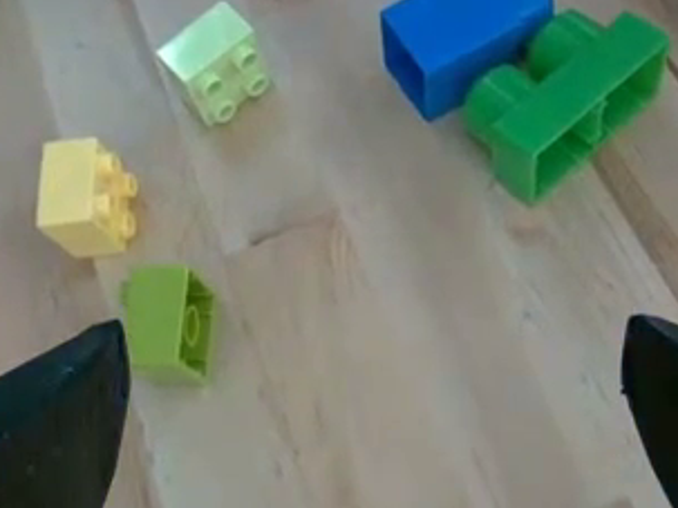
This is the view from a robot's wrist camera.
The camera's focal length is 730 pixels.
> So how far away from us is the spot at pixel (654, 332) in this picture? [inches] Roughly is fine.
4 in
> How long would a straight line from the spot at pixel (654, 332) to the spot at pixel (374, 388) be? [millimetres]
145 mm
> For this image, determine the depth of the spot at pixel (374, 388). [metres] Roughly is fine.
0.24 m
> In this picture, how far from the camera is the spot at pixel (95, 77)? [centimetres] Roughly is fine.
30 cm
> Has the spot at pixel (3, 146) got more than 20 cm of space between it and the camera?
yes
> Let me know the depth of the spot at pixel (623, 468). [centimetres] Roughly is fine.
22 cm
